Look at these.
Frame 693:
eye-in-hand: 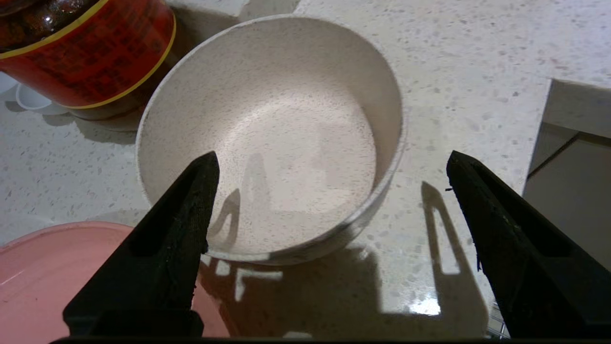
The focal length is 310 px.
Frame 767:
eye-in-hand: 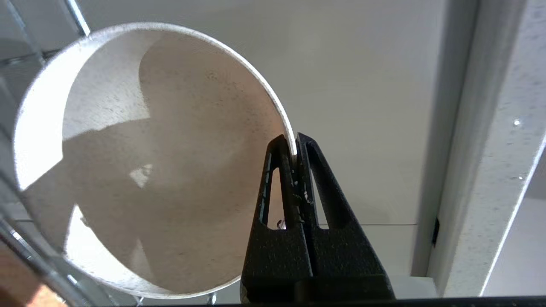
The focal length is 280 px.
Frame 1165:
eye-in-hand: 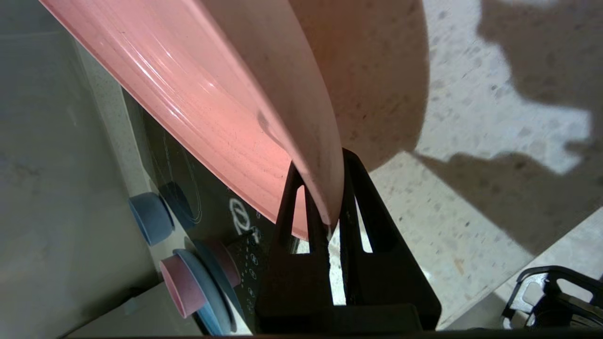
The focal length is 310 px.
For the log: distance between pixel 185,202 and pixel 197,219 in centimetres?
3.9
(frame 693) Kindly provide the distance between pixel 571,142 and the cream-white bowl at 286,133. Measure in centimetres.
19.4
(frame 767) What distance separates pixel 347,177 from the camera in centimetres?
30.1
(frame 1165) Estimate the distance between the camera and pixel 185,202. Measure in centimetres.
47.0
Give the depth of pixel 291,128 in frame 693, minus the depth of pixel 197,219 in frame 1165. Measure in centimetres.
-26.1
